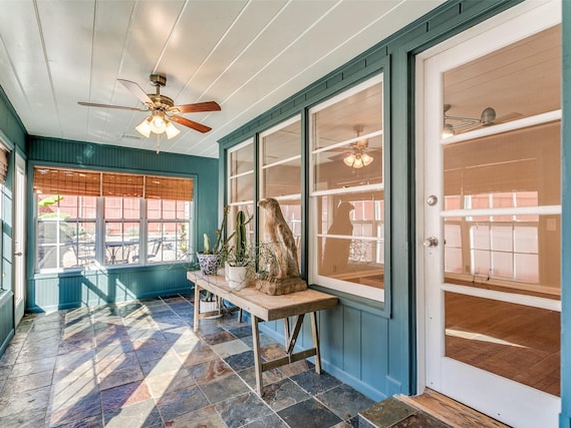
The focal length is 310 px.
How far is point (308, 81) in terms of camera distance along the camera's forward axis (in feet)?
9.08

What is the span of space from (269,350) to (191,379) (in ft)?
2.65

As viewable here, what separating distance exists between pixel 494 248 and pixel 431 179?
53cm

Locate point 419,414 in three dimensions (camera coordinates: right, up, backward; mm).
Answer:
(632, -941, -1450)

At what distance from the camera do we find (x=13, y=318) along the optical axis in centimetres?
360

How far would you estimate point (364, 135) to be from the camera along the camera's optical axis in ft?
7.91

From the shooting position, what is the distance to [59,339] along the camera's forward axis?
346cm

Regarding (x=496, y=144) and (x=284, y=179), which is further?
(x=284, y=179)

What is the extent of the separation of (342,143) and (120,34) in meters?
1.73

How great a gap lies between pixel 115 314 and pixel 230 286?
235cm

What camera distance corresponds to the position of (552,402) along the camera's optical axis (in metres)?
1.41

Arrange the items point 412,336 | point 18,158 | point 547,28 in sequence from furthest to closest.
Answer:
point 18,158
point 412,336
point 547,28

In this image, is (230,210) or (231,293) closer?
(231,293)

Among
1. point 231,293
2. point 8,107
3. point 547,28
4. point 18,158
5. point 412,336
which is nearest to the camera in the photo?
point 547,28

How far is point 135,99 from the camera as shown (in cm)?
314

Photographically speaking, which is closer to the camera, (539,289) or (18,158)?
(539,289)

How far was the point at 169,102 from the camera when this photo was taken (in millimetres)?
2762

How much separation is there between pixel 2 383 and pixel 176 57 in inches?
113

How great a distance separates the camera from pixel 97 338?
346cm

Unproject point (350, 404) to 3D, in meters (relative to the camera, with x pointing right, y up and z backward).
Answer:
(0.45, -1.32, -2.16)

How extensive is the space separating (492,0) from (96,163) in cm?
519

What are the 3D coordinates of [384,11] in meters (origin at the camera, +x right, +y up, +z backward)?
(0.58, 1.18, -1.81)

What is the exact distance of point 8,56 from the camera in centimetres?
235
